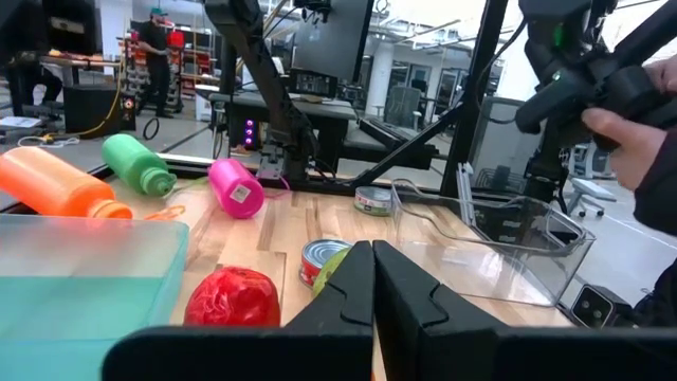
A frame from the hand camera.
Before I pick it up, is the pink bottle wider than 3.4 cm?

Yes

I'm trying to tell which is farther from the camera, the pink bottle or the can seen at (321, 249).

Of the pink bottle and the can seen at (321, 249), the more distant from the viewpoint is the pink bottle.

